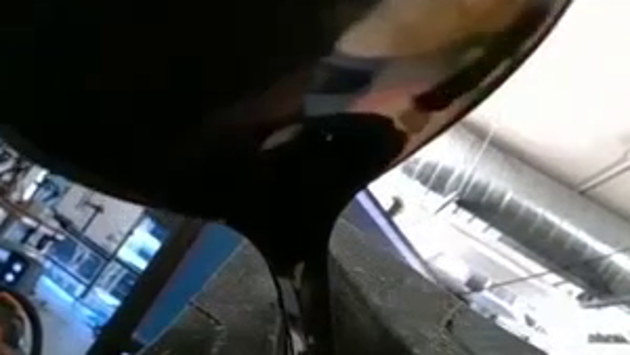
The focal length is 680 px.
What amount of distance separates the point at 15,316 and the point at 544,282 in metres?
3.153

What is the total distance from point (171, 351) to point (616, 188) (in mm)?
4578

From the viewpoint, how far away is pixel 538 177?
444.1cm

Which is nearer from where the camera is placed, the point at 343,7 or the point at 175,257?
the point at 343,7

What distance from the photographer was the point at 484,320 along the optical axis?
0.244 feet

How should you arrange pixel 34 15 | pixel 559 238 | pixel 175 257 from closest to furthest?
pixel 34 15 → pixel 175 257 → pixel 559 238

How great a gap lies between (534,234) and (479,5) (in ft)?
15.017

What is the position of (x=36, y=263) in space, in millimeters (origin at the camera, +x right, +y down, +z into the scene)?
(-1824, 565, 4305)

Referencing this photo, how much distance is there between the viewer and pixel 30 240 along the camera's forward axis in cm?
431.0

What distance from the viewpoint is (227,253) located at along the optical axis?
0.943 meters

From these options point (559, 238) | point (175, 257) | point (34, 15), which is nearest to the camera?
point (34, 15)

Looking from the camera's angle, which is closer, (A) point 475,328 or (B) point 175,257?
(A) point 475,328

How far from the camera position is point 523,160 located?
4.547 metres

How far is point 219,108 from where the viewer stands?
0.081 metres

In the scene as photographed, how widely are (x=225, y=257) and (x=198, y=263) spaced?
0.040 meters

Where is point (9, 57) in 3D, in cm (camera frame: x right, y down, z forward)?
(-3.2, -1.3, 6.8)

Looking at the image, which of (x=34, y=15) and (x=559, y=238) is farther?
(x=559, y=238)

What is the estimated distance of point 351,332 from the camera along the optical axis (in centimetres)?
8.3

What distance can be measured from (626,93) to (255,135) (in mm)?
3786

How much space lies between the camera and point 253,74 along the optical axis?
79mm

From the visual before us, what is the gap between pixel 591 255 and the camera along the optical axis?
4.272 metres

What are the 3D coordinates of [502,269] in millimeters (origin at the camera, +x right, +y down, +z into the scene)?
(1199, 593, 4609)

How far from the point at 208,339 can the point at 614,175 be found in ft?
14.576
